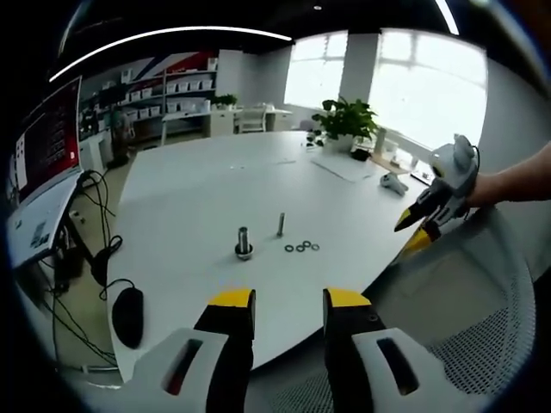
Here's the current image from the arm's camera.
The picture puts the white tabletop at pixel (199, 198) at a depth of 20 in.
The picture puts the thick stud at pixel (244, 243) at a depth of 13 in.
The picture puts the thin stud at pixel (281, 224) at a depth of 16 in.
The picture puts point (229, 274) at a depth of 12 in.
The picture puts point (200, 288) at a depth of 11 in.
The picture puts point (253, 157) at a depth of 32 in.
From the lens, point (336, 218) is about 19 in away.
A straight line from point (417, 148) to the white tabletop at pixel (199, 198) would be 104 in long.
